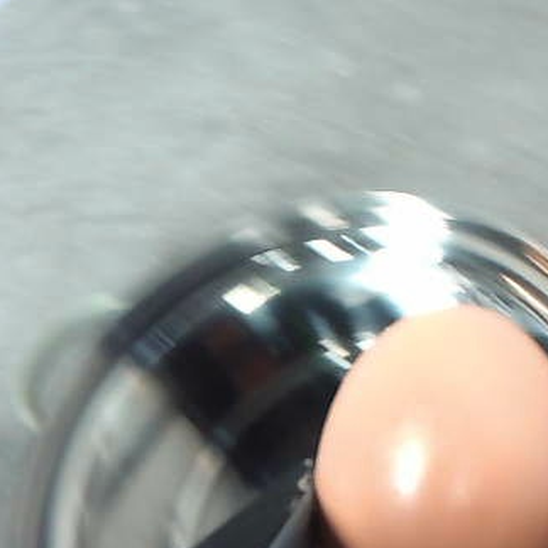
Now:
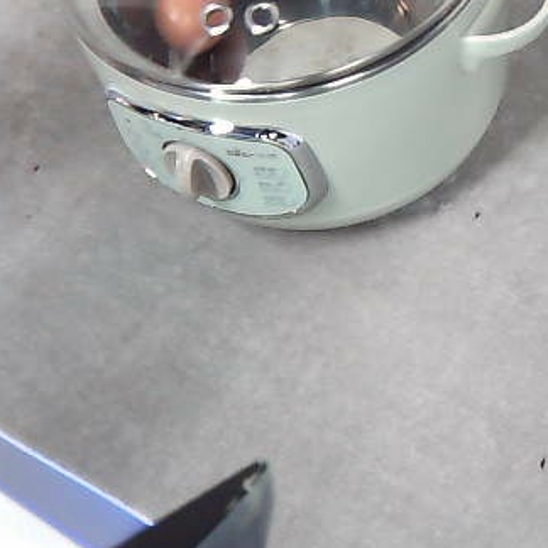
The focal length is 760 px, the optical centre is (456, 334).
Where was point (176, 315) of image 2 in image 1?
out of view
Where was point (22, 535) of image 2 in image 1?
out of view
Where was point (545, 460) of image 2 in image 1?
out of view
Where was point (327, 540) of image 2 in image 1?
out of view
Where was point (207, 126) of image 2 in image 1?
out of view
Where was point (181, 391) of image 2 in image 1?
out of view
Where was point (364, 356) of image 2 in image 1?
out of view
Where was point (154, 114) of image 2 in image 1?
out of view
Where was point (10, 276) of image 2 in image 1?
out of view
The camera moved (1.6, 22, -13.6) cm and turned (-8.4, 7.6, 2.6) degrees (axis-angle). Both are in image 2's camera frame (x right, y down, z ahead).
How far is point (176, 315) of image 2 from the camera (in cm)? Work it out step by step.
In image 1: out of view, so can't triangulate
Depth: about 46.2 cm
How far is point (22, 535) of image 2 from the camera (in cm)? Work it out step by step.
In image 1: out of view, so can't triangulate
Depth: about 41.6 cm
